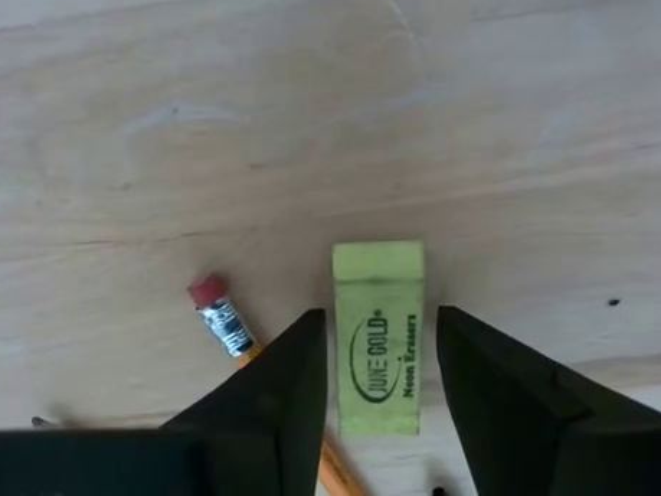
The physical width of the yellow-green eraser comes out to 18mm.
